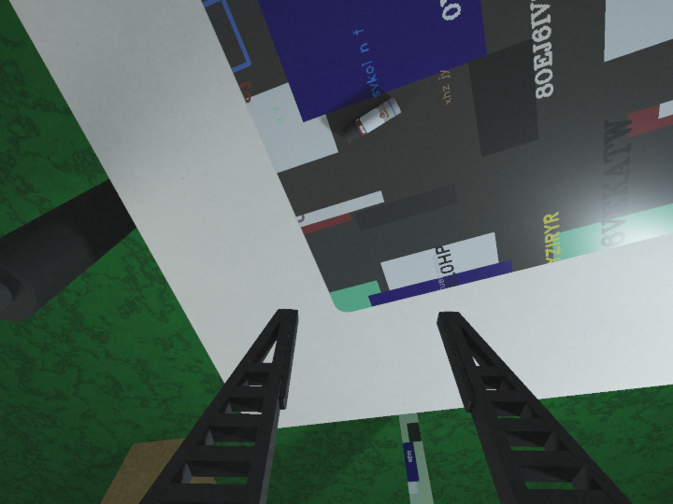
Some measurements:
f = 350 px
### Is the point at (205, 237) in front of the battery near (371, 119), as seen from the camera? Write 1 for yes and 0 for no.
0

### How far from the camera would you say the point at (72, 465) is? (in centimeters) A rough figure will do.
approx. 213 cm

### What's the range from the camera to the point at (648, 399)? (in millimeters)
approx. 1670 mm

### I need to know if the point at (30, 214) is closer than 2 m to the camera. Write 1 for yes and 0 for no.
1

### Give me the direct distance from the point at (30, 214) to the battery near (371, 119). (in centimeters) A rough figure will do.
approx. 151 cm

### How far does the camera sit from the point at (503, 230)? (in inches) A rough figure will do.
approx. 14 in

